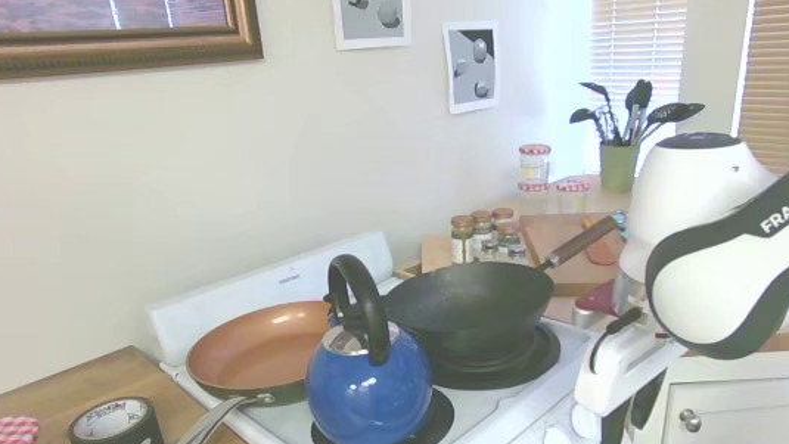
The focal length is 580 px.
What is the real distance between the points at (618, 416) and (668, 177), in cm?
26.6
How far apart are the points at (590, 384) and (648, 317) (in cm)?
8.3
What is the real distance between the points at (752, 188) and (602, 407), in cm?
23.2
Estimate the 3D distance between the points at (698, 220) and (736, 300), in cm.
12.4
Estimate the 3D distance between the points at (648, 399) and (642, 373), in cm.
8.7
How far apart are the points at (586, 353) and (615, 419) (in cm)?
12.4
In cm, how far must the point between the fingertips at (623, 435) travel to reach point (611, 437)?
3.3
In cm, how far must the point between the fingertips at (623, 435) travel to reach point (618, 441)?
3.5
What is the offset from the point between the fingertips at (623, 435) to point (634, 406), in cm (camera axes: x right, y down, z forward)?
1.3, -3.4, -0.1
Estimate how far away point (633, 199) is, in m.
0.528
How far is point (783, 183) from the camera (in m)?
0.357
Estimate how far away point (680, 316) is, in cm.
41.3
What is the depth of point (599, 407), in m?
0.547
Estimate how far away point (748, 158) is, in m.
0.468
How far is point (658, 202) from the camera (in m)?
0.498
